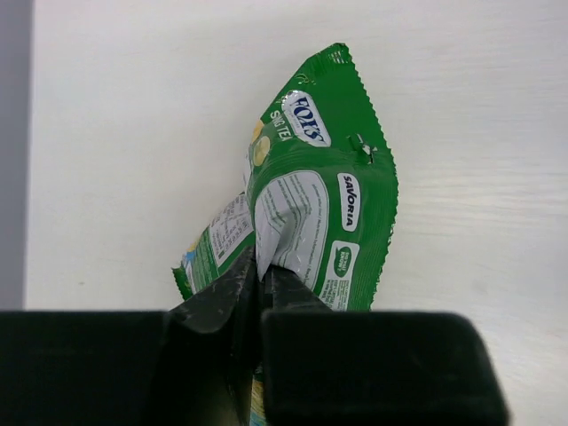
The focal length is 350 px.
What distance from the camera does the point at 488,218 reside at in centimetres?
18.6

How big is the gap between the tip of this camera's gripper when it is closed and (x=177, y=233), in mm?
110

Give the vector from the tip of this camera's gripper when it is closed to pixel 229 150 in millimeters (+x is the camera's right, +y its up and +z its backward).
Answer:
(-26, 60, -78)

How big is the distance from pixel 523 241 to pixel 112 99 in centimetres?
27.9

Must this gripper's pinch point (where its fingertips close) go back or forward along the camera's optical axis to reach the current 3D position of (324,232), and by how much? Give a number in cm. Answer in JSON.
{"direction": "back", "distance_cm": 2.9}

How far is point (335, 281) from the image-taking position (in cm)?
12.2

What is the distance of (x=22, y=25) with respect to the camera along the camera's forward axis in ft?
0.945

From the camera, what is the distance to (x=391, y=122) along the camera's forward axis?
20.0 centimetres

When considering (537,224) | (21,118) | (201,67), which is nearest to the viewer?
(537,224)

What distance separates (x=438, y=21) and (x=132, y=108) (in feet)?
0.670

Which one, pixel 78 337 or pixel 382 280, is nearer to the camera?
pixel 78 337

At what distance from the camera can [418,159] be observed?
0.643 feet

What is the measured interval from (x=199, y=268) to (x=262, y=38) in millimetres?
154

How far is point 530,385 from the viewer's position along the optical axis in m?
0.182

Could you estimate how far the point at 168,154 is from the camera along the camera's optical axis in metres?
0.240

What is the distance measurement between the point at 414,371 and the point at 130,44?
28.3 centimetres

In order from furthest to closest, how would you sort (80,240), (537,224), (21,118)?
(21,118), (80,240), (537,224)

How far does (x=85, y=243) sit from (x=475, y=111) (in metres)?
0.274

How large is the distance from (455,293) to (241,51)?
0.196 metres

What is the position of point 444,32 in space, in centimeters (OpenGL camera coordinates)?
(9.3, 10.2, -19.2)

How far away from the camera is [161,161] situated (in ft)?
0.794

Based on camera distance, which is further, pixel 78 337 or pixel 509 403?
pixel 509 403

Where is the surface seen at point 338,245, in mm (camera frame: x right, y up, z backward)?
(22, -10, -123)

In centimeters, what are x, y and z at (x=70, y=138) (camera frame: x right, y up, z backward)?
(-15.8, 6.0, -26.4)

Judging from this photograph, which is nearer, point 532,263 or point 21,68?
point 532,263

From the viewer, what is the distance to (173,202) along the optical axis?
0.240 metres

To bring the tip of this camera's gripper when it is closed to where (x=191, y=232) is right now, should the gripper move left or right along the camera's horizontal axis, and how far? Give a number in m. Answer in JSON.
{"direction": "left", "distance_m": 0.053}
